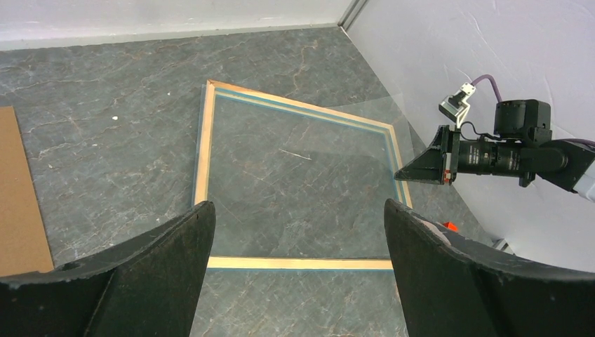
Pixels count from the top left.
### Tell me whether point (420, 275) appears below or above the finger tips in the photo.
below

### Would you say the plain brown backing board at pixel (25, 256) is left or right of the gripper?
left

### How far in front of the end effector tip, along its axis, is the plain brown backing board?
6.6 cm

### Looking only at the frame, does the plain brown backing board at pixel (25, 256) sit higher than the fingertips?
no

